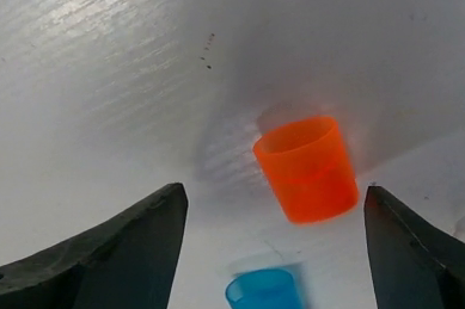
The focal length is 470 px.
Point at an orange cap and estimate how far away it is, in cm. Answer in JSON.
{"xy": [303, 158], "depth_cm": 13.8}
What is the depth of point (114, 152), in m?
0.155
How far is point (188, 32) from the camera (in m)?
0.134
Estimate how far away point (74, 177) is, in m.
0.161
